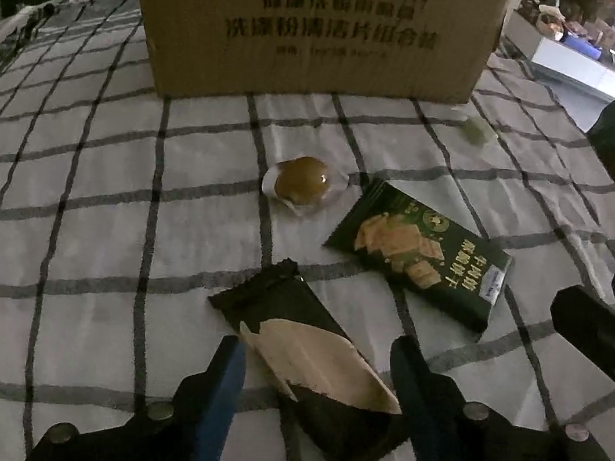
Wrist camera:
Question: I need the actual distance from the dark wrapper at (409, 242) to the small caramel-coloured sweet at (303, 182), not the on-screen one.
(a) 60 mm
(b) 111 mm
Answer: a

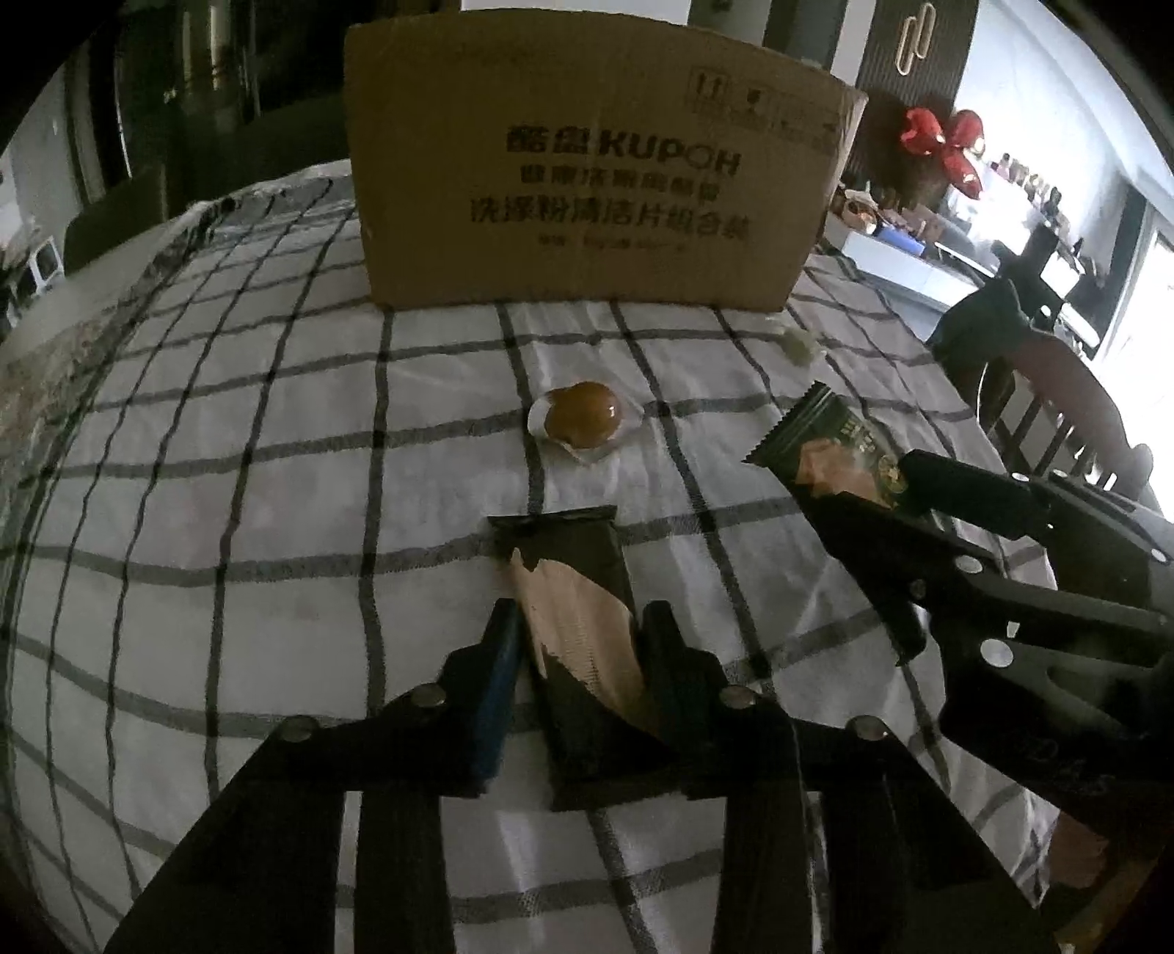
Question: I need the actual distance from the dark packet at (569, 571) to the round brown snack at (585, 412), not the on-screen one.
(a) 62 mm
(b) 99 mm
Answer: a

